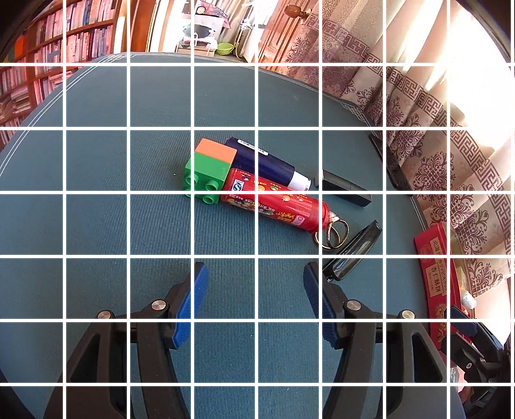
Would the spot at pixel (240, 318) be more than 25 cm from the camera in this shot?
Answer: No.
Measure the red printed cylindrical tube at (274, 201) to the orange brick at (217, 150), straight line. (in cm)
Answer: Approximately 6.1 cm.
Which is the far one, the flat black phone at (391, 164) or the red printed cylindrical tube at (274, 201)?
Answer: The flat black phone.
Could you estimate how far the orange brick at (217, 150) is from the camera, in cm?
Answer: Approximately 15.2 cm.
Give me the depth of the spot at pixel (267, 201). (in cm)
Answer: Approximately 14.8 cm.
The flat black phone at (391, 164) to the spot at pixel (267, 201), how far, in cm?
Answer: Approximately 36.8 cm.
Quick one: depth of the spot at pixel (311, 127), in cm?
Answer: Approximately 29.6 cm.
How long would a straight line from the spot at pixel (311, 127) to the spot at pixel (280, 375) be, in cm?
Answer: Approximately 33.1 cm.
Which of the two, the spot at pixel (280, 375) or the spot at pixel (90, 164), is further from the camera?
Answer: The spot at pixel (90, 164).
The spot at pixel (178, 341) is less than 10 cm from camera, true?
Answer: Yes.
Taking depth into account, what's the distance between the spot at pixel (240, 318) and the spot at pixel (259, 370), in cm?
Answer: Approximately 4.2 cm.
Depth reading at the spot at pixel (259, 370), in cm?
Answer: Approximately 10.7 cm.
